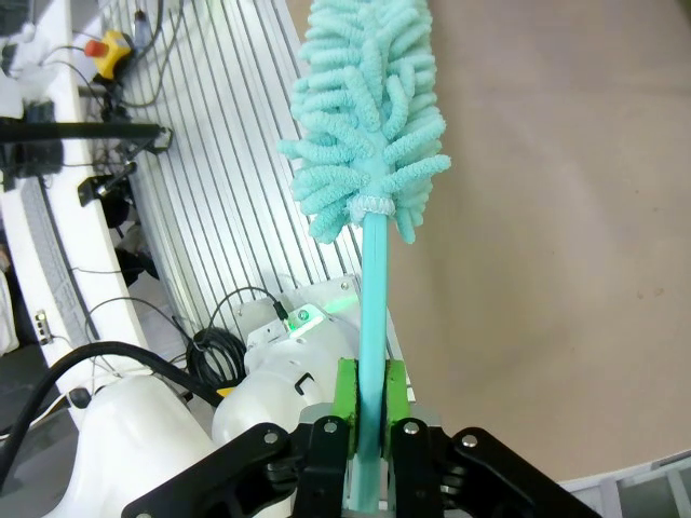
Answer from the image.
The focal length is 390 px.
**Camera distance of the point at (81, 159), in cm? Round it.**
roughly 72 centimeters

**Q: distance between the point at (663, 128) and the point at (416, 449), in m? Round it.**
roughly 0.34 meters

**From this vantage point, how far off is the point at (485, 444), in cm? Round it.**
roughly 10 centimeters

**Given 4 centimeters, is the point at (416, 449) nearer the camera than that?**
no

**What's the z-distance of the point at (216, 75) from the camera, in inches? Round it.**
roughly 24 inches

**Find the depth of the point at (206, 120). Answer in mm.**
roughly 633 millimeters

